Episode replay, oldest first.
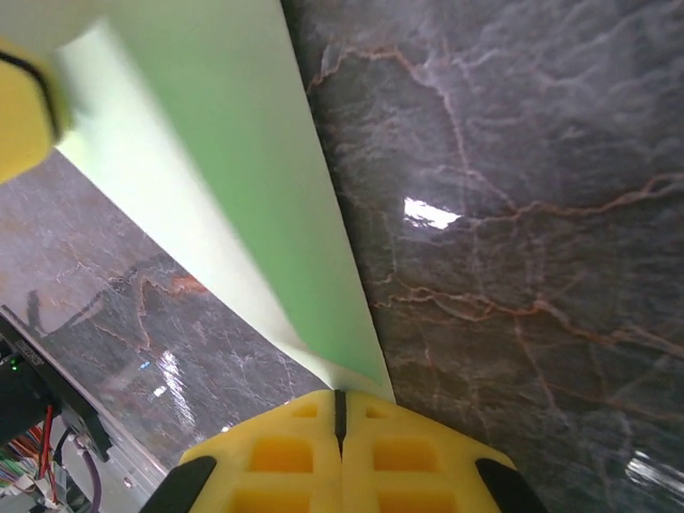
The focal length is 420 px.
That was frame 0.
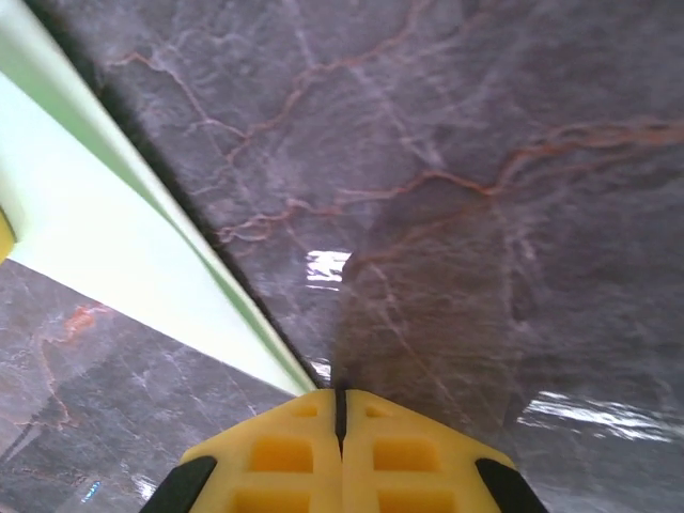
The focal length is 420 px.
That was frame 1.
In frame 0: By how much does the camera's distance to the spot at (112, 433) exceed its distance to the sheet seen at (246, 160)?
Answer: Approx. 9.7 inches.
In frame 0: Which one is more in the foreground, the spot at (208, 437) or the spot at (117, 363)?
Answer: The spot at (208, 437).
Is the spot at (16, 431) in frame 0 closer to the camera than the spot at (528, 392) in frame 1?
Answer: No.
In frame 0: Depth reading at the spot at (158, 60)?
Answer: Approx. 2.8 inches.
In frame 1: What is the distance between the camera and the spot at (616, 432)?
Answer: Approx. 2.7 inches.
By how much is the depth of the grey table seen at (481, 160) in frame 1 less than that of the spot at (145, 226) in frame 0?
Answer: 2.2 inches.
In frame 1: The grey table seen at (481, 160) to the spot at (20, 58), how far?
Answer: Approx. 3.5 inches.
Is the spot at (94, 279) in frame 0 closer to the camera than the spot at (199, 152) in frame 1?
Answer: No.
